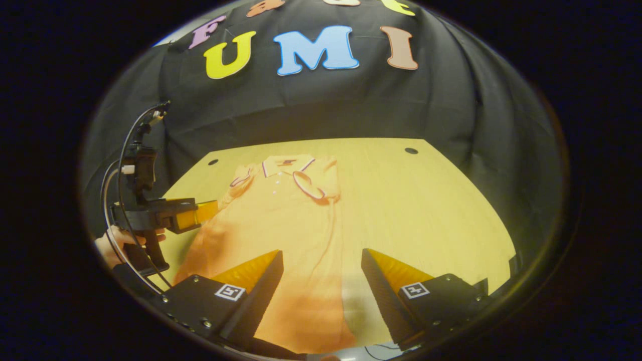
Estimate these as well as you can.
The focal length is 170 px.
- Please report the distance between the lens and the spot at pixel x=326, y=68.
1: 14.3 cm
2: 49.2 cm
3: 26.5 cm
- 2
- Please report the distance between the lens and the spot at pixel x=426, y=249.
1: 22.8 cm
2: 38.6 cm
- 1
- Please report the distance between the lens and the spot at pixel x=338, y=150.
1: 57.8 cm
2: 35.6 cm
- 1
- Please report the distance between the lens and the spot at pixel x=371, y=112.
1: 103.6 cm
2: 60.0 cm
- 2
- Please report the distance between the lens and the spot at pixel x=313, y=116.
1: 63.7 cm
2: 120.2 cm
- 1
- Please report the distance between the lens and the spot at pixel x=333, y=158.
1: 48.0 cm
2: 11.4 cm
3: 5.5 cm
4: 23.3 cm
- 1
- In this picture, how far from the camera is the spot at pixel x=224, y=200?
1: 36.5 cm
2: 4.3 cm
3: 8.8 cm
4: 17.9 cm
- 1
